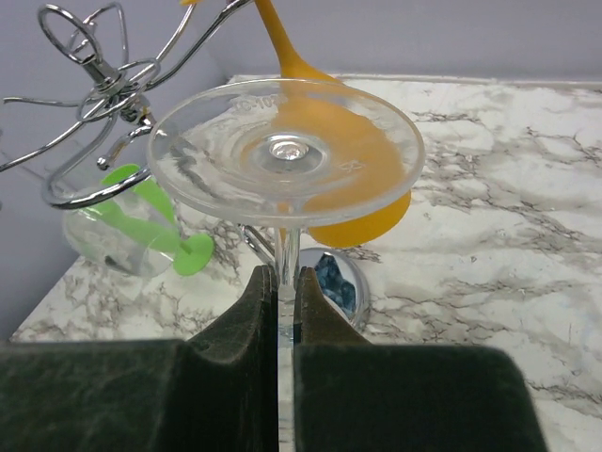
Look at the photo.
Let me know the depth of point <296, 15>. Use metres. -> 0.654
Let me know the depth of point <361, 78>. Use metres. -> 0.672
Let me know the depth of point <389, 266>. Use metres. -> 0.440
